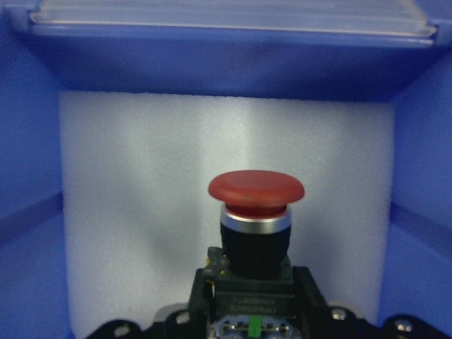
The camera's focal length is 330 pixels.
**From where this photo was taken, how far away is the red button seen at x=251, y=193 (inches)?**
Depth: 5.0 in.

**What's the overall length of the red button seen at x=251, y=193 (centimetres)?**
Best guess, 3.9 cm.

